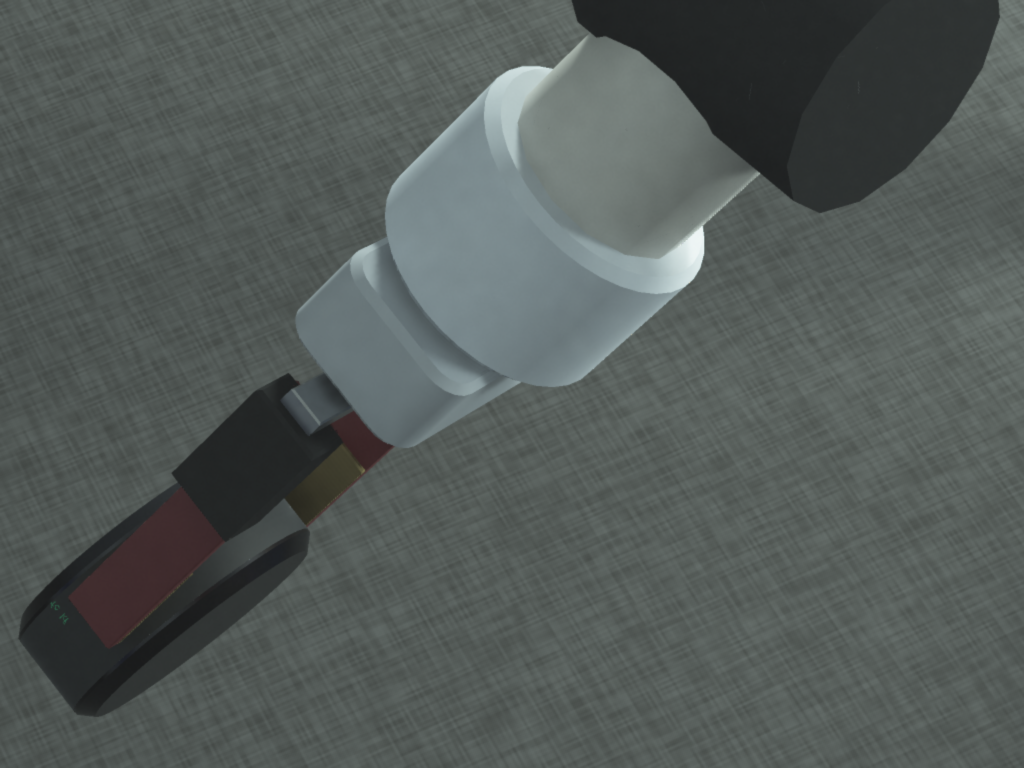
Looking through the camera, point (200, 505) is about 34.4 inches away.
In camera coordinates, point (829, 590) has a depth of 49.0 inches.
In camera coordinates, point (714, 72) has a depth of 31.1 inches.
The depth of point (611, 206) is 32.6 inches.
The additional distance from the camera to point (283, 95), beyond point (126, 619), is 18.8 inches.
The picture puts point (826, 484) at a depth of 50.1 inches.
